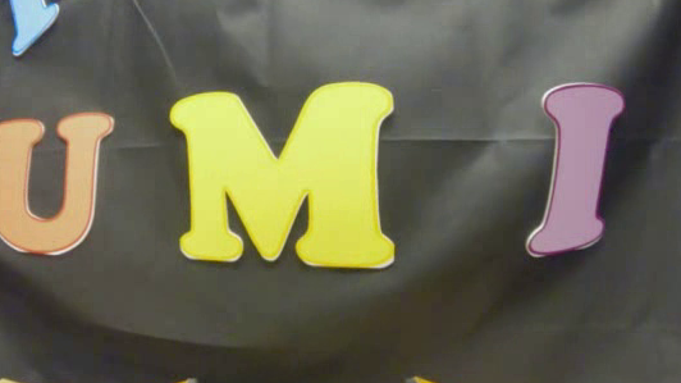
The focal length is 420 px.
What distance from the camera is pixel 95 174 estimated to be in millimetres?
628

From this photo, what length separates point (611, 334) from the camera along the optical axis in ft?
1.930

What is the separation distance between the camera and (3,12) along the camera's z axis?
0.643 metres

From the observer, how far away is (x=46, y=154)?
2.050ft

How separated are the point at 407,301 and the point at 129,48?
70.0 centimetres

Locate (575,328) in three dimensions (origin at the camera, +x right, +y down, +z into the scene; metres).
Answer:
(0.426, 0.266, 0.606)

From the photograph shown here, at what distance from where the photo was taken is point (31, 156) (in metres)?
0.622

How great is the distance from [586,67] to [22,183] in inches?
41.48

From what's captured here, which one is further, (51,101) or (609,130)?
(51,101)

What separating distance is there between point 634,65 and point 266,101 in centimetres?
65.1

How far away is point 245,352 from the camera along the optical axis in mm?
623

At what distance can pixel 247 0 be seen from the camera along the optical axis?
0.626 m

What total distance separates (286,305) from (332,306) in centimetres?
7.3

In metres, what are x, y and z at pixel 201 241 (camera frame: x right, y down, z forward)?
(-0.220, 0.089, 0.621)

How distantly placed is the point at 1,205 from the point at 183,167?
1.376 ft

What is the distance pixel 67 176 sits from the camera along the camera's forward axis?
625 mm

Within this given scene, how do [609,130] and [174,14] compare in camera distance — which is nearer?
[609,130]

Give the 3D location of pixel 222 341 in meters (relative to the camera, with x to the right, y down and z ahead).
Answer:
(-0.194, 0.283, 0.622)

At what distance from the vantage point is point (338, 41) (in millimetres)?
611

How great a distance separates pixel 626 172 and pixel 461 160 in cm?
31.0
